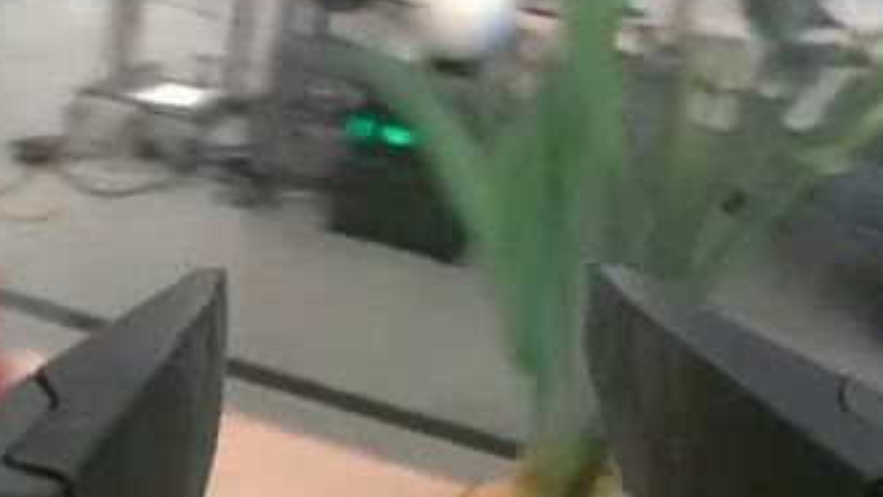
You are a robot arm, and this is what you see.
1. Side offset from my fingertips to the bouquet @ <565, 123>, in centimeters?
right 6.3 cm
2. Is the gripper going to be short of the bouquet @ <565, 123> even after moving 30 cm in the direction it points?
no
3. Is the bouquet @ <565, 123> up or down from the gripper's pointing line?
down
